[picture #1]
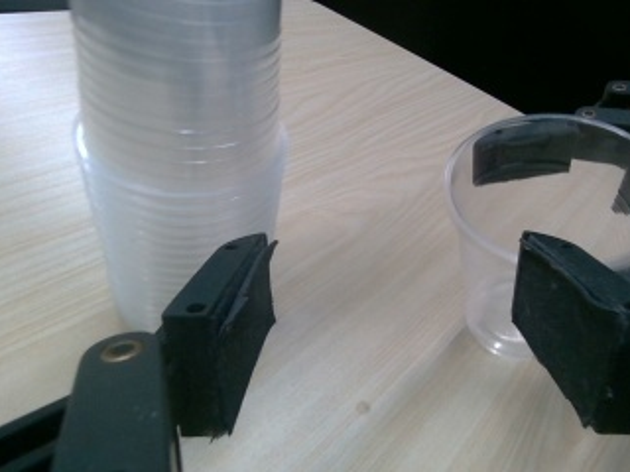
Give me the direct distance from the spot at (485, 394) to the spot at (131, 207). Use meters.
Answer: The 3D distance between the spot at (485, 394) and the spot at (131, 207) comes to 0.179 m.
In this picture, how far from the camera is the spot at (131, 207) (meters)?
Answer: The picture puts the spot at (131, 207) at a depth of 0.142 m.
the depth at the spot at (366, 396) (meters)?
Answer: The spot at (366, 396) is at a depth of 0.194 m.
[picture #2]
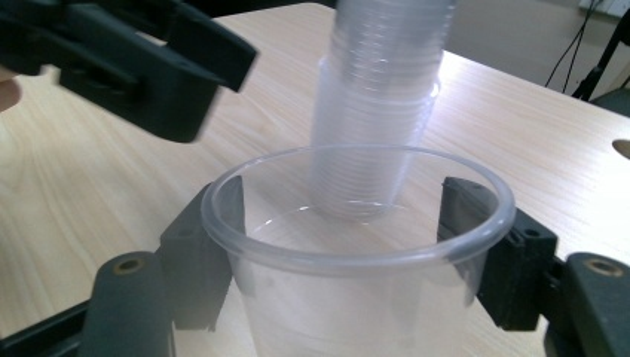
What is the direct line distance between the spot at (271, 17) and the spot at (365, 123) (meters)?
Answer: The vector from the spot at (271, 17) to the spot at (365, 123) has a length of 0.437 m.
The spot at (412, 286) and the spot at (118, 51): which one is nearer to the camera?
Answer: Of the spot at (118, 51) and the spot at (412, 286), the one nearer the lens is the spot at (412, 286).
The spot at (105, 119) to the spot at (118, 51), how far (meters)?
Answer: The estimated distance from the spot at (118, 51) to the spot at (105, 119) is 0.238 m.
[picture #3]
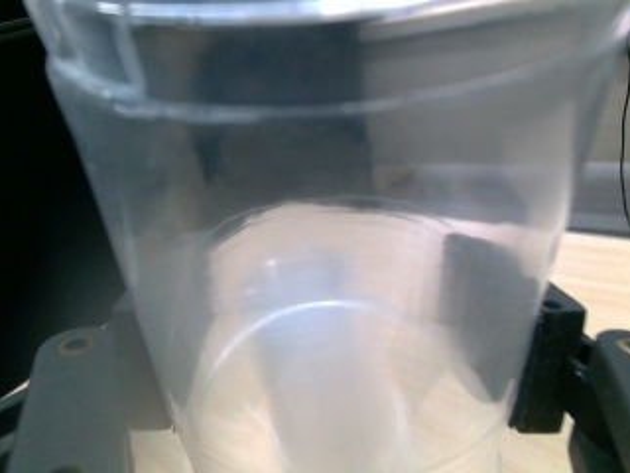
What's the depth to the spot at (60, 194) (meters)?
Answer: The camera sees the spot at (60, 194) at a depth of 1.157 m.
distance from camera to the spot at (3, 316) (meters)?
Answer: In camera coordinates, the spot at (3, 316) has a depth of 1.040 m.
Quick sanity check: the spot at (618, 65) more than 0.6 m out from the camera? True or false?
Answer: true
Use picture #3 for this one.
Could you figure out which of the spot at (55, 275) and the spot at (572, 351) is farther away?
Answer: Checking the spot at (55, 275) against the spot at (572, 351), the farther from the camera turns out to be the spot at (55, 275).
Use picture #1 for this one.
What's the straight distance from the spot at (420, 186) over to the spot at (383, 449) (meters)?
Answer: Between the spot at (420, 186) and the spot at (383, 449), the distance is 0.202 m.
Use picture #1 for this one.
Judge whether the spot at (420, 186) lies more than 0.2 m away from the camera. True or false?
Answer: true
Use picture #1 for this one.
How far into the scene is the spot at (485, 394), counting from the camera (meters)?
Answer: The camera sees the spot at (485, 394) at a depth of 0.204 m.
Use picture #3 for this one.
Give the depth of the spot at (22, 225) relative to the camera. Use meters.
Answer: The spot at (22, 225) lies at roughly 1.080 m from the camera.
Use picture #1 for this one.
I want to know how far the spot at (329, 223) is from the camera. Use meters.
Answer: The estimated depth of the spot at (329, 223) from the camera is 0.274 m.
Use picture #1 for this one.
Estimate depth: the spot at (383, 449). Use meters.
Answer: The depth of the spot at (383, 449) is 0.178 m.
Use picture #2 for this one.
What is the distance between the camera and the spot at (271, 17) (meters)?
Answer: From where the picture was taken, the spot at (271, 17) is about 0.525 m away.
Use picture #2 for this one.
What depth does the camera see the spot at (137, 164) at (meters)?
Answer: Looking through the camera, the spot at (137, 164) is about 0.244 m away.
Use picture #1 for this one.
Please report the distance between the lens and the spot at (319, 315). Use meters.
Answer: Measured from the camera, the spot at (319, 315) is 0.222 m away.
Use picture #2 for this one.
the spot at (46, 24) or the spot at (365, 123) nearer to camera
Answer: Of the two, the spot at (46, 24) and the spot at (365, 123), the one nearest the camera is the spot at (46, 24).
